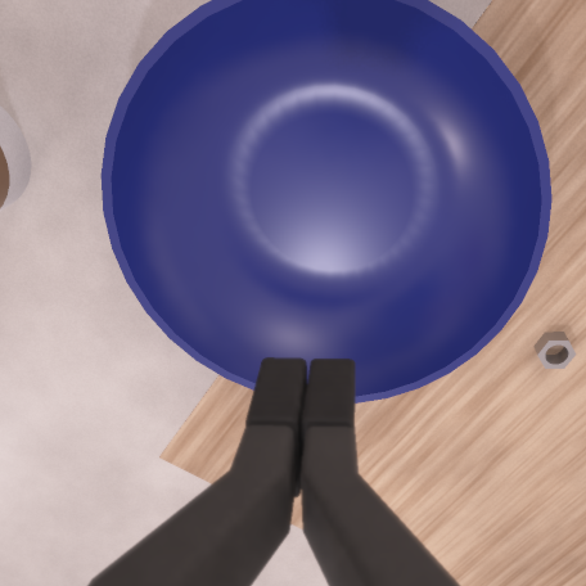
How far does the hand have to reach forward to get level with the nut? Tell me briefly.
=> Roughly 10.5 cm.
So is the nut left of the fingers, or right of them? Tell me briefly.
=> Going by the photo, right.
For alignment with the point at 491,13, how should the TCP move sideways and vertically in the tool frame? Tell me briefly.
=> 5.0 cm to the right and 6.4 cm up.
